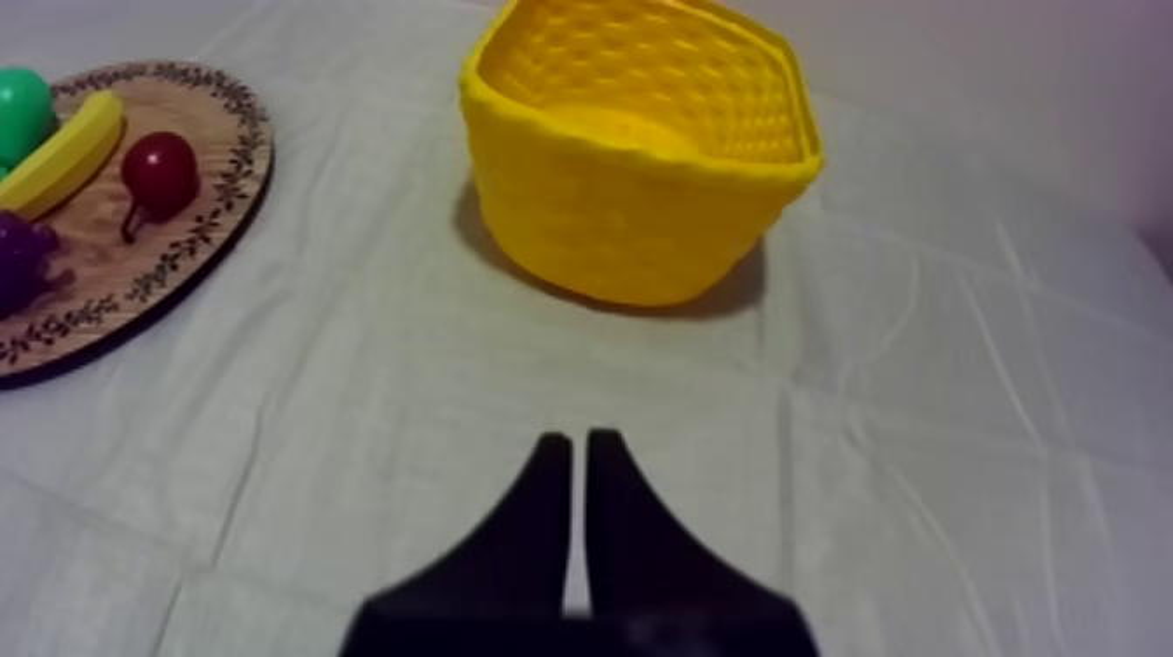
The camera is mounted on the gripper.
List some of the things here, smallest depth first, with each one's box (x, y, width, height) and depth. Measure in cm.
1. yellow woven basket: [461, 0, 361, 306], 27.6 cm
2. round wooden tray: [0, 61, 272, 327], 28.5 cm
3. red toy cherry: [122, 131, 77, 112], 31.1 cm
4. yellow toy banana: [0, 91, 124, 129], 31.5 cm

